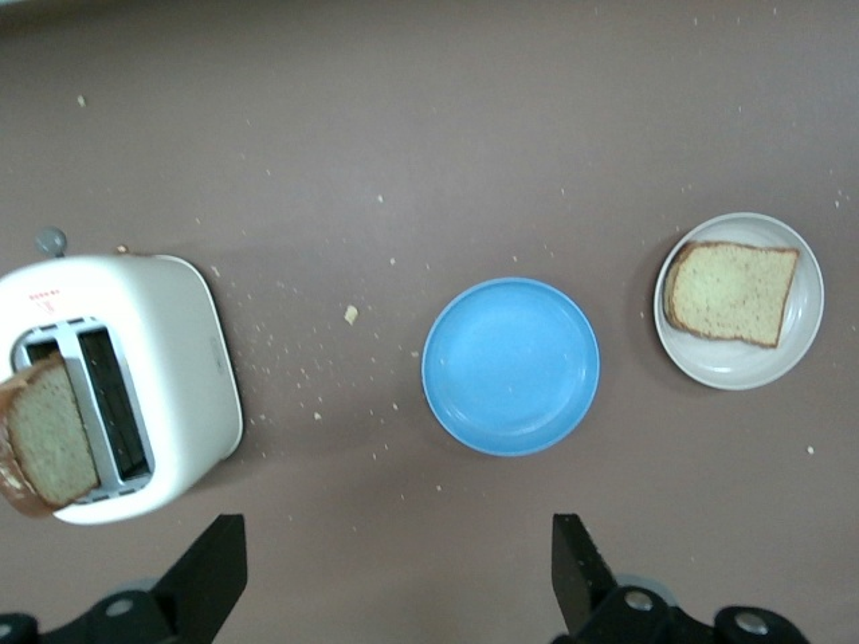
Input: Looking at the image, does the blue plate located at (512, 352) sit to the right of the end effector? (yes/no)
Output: yes
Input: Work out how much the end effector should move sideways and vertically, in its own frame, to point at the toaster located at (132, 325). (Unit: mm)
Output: It's 235 mm left and 42 mm up.
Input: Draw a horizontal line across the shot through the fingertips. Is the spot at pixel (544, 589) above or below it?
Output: The spot at pixel (544, 589) appears below the fingertips in the shot.
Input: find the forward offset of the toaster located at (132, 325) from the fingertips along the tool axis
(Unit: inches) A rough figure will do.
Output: Roughly 10 in ahead of the tips.
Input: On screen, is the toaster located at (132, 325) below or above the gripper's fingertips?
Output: In the photo, the toaster located at (132, 325) is above the gripper's fingertips.
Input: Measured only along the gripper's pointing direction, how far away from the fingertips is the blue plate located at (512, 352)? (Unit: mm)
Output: Around 434 mm forward.
